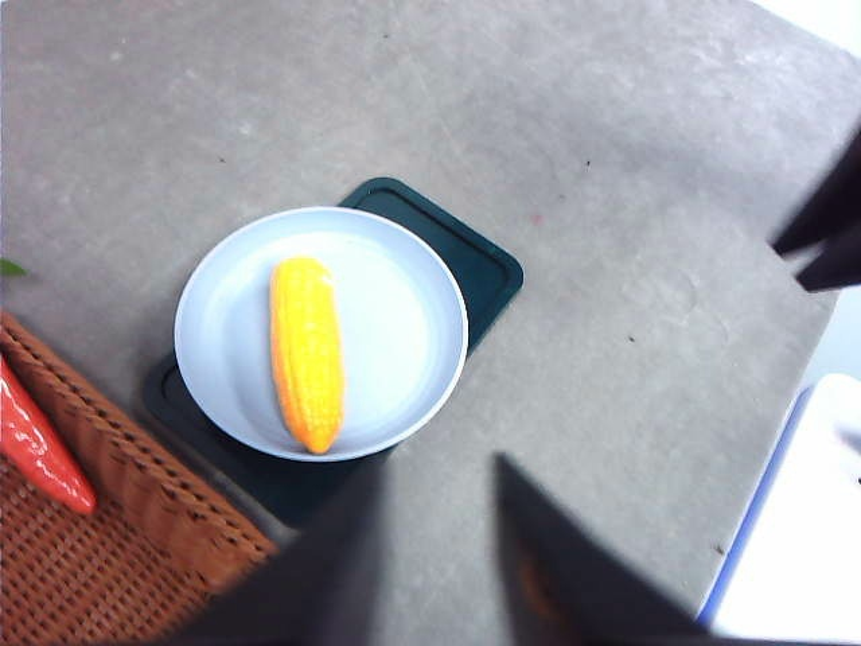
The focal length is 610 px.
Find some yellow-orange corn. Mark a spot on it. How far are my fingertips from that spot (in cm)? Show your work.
Where the fingertips would meet: pixel (445, 470), depth ≈ 12.3 cm
Yellow-orange corn: pixel (303, 333), depth ≈ 41.5 cm
Ahead = object depth - fingertip depth = 41.5 - 12.3 = 29.2 cm
Right of the fingertips ≈ -9.4 cm
Down from the fingertips ≈ -2.3 cm
Total distance = sqrt(ahead^2 + right^2 + down^2) = sqrt(29.2^2 + (-9.4)^2 + (-2.3)^2) = 30.8 cm
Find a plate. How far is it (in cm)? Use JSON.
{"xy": [398, 299], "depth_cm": 47.8}
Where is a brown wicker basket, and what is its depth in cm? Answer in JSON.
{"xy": [124, 572], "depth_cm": 35.8}
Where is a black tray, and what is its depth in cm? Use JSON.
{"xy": [288, 487], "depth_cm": 40.2}
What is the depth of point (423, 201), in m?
0.530
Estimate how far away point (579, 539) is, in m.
0.086
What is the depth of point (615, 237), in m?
0.545
